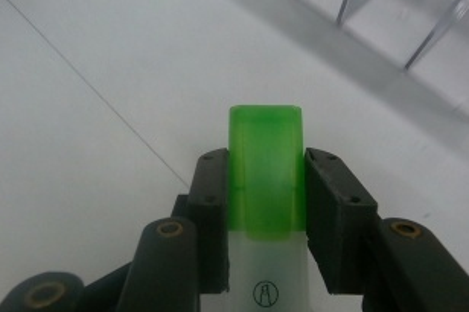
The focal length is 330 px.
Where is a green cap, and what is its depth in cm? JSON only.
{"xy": [265, 131], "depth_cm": 9.7}
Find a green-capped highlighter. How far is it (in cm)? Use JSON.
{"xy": [267, 238], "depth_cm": 8.7}
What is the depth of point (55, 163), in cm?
15.3
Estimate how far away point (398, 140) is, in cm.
15.2
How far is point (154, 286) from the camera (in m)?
0.054
